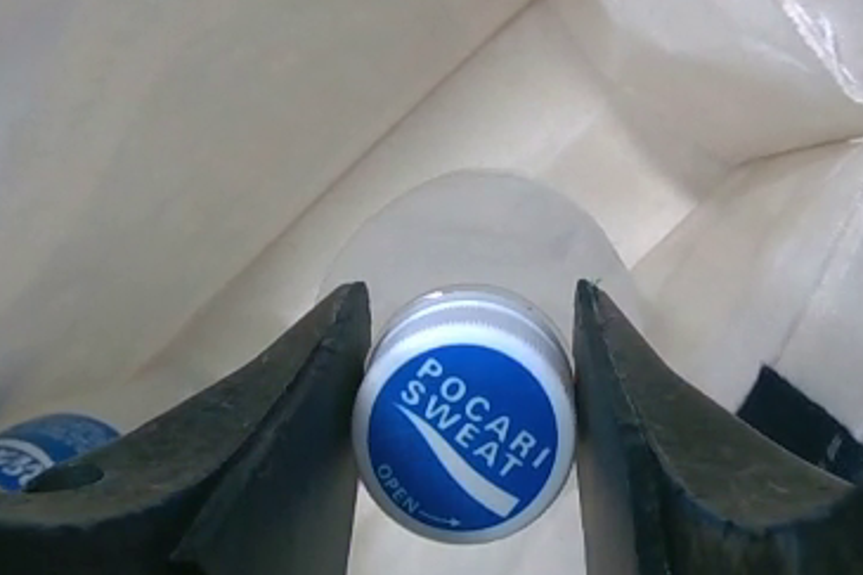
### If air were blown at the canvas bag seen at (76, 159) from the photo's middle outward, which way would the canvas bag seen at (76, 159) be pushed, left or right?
Left

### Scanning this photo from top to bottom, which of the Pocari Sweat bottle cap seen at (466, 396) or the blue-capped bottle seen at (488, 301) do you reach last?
The Pocari Sweat bottle cap

